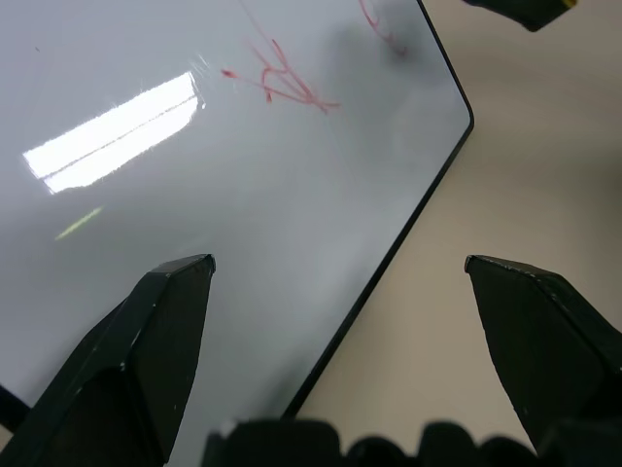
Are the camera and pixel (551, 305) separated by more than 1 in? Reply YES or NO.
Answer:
YES.
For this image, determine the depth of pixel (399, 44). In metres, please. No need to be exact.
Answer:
The depth is 0.23 m.
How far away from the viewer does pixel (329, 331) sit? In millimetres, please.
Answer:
160 mm, roughly.
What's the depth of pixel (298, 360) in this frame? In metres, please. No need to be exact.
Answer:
It's 0.15 m away.
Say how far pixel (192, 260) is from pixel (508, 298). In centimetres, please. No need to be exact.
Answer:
That's roughly 7 cm.
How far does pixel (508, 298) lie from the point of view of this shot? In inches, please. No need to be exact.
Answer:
That's 3 in.
